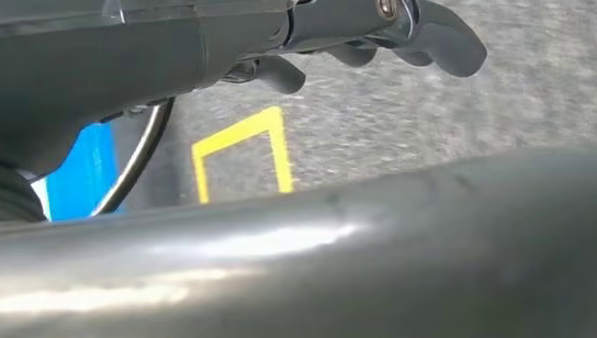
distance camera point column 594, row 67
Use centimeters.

Around 56.2cm

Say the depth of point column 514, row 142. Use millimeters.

Around 658mm

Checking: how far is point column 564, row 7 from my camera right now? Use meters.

Around 0.590m

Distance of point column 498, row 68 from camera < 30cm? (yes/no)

No

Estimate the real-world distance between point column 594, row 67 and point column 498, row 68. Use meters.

Around 0.139m

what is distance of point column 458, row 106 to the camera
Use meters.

Around 0.736m

